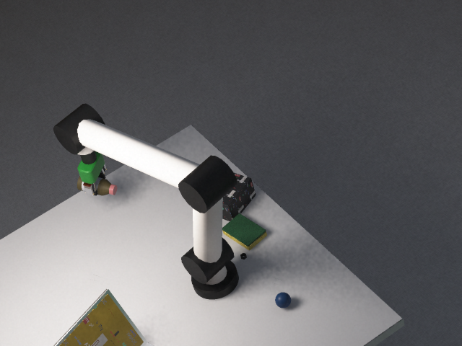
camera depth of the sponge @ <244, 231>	3.29 metres.
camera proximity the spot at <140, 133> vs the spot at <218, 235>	The spot at <218, 235>.
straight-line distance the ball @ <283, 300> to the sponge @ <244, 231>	0.30 metres.
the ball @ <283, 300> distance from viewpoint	3.06 metres.
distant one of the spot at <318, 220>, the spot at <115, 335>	The spot at <318, 220>.
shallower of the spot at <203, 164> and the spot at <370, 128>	The spot at <203, 164>.
